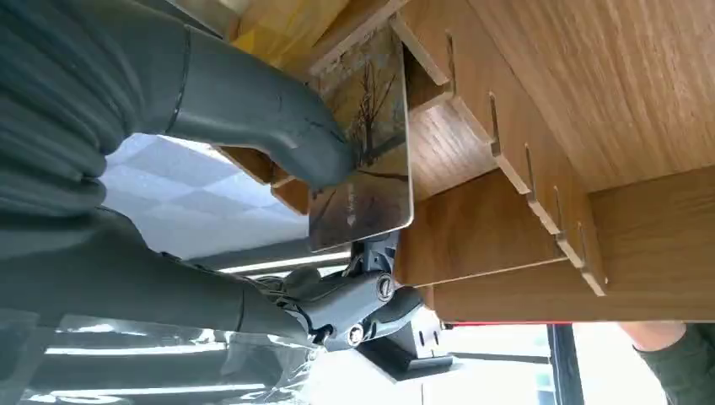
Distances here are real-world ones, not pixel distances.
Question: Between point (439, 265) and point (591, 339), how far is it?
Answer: 327.0cm.

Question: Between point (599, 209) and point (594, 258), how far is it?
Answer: 2.8cm.

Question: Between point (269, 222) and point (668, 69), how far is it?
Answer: 319.7cm.

